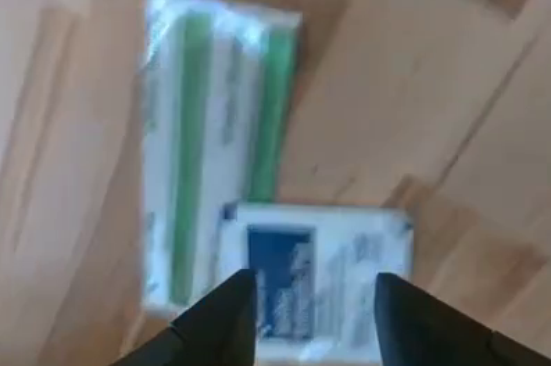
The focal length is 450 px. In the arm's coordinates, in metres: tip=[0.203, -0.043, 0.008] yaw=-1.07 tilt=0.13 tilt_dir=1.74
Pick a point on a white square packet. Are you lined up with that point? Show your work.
White square packet: pixel (319, 276)
Where the gripper would land: (327, 270)
Offset right in the image ~ -0.001 m
Offset up in the image ~ -0.003 m
Image right, in the arm's axes = (cos(yaw), sin(yaw)) = (cos(-1.07), sin(-1.07)) = (0.480, -0.877)
Image up, in the arm's axes = (-sin(yaw), cos(yaw)) = (0.877, 0.480)
Move = offset right * image right + offset up * image up = -0.001 * (0.480, -0.877) + (-0.003) * (0.877, 0.480) = (-0.003, -0.001) m
New position = tip + move = (0.203, -0.043) + (-0.003, -0.001) = (0.200, -0.044) m
Distance to move = sqrt((-0.003)**2 + (-0.001)**2) = 0.003 m
Lined up (within 0.02 m)? 0.003 < 0.02, so yes
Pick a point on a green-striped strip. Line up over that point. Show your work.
Green-striped strip: pixel (207, 129)
Where the gripper would land: (327, 270)
Offset right in the image ~ -0.032 m
Offset up in the image ~ 0.038 m
Image right, in the arm's axes = (cos(yaw), sin(yaw)) = (cos(-1.07), sin(-1.07)) = (0.480, -0.877)
Image up, in the arm's axes = (-sin(yaw), cos(yaw)) = (0.877, 0.480)
Move = offset right * image right + offset up * image up = -0.032 * (0.480, -0.877) + 0.038 * (0.877, 0.480) = (0.018, 0.046) m
New position = tip + move = (0.203, -0.043) + (0.018, 0.046) = (0.221, 0.003) m
Distance to move = sqrt(0.018**2 + 0.046**2) = 0.049 m
Lined up to begin with (within 0.02 m)? 0.049 >= 0.02, so no
